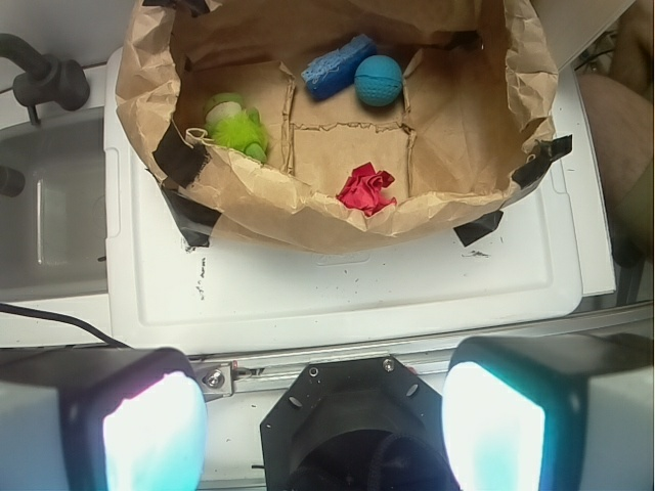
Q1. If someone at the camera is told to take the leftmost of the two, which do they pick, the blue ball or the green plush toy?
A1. The green plush toy.

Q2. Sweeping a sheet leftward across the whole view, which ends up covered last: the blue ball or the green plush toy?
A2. The green plush toy.

